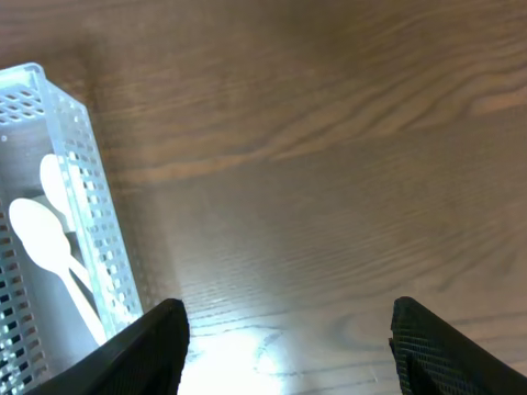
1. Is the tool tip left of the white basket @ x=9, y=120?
no
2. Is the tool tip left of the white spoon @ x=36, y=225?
no
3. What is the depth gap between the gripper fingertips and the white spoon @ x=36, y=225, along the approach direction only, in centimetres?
23.5 centimetres
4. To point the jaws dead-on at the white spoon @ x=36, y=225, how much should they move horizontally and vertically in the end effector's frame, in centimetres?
24.8 centimetres left; 10.2 centimetres down
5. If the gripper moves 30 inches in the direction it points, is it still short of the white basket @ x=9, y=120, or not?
no
